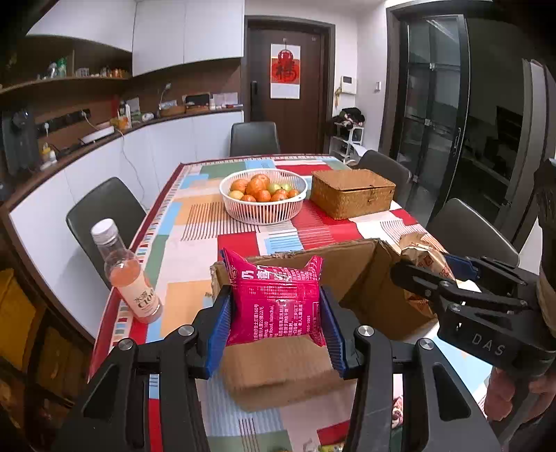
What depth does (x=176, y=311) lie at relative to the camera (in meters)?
0.345

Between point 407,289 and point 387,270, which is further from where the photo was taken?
point 387,270

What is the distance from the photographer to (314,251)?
0.857ft

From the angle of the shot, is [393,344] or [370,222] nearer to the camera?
[393,344]

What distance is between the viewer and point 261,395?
0.463 feet

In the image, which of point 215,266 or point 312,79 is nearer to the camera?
point 215,266

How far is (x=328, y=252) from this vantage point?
0.266m

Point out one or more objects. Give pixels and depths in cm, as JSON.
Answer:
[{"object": "open cardboard box", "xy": [361, 277], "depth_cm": 31.7}, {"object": "pink snack packet", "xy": [278, 306], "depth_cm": 10.2}, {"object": "drink bottle", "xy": [126, 274], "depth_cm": 25.9}, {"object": "dining table", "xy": [194, 223], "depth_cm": 57.5}, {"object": "white fruit basket", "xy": [264, 198], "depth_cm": 54.8}, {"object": "woven lidded box", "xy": [351, 193], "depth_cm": 55.3}]

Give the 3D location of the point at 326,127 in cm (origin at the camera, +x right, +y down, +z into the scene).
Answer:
(57.5, -123.2, 215.5)

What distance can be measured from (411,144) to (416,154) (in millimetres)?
113

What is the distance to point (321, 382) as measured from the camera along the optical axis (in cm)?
15.5

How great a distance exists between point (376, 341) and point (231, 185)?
651 mm

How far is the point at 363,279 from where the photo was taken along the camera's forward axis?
0.320 metres

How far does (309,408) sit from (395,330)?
0.545 ft

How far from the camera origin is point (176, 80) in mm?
1508

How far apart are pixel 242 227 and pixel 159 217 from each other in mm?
271

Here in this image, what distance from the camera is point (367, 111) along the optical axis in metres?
1.801

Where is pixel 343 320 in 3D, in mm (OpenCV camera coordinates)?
(29, 36, 84)
